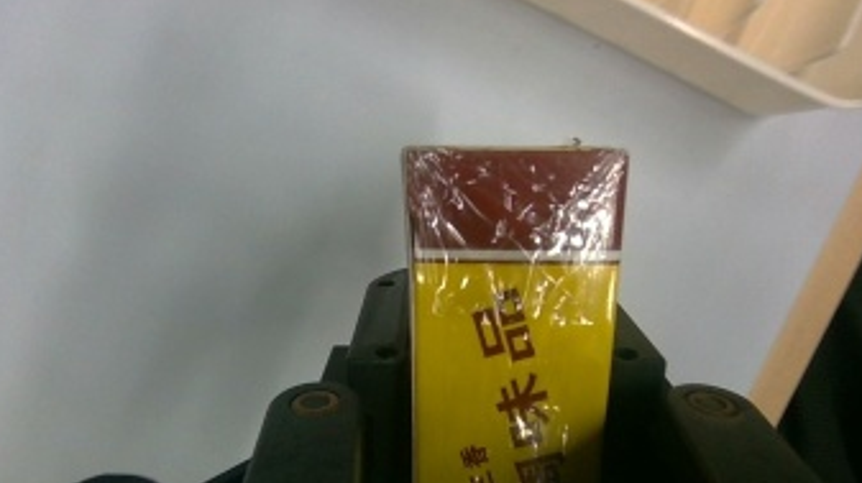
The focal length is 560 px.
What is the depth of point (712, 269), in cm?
24.8
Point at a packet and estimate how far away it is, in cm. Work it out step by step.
Pixel: (515, 210)
Endpoints: (413, 375), (607, 375)
Span in the image = 607 - 413 = 194 px
True span ≈ 2.6 cm
Depth = focal length * true span / span in the image = 560 * 2.6 / 194 = 7.5 cm
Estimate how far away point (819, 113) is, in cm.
24.3
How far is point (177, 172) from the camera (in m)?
0.222
